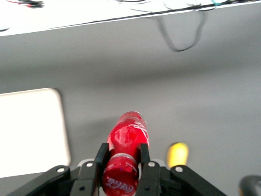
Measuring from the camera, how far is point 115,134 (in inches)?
6.16

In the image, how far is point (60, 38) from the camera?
1.538 feet

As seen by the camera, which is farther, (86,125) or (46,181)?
(86,125)

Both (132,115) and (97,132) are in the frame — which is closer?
(132,115)

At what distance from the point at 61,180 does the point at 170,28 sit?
18.91 inches

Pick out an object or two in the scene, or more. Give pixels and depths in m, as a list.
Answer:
- coke bottle (127,140): 0.146 m
- tray (53,100): 0.477 m

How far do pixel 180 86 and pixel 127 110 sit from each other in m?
0.178

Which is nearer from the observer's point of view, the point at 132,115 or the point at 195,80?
the point at 132,115

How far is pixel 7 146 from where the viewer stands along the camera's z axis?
0.482m

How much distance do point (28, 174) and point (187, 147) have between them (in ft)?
1.657

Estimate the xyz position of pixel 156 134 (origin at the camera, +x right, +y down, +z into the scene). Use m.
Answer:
(0.075, 0.114, 0.488)

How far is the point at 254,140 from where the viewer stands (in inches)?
19.56

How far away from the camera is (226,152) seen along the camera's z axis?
1.631 feet

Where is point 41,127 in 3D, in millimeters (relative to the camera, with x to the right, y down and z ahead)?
(-278, 89, 479)

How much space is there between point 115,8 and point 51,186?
1.605 ft

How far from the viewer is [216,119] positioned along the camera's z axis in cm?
49.0

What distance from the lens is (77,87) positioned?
1.570 feet

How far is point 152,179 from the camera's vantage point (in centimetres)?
8.9
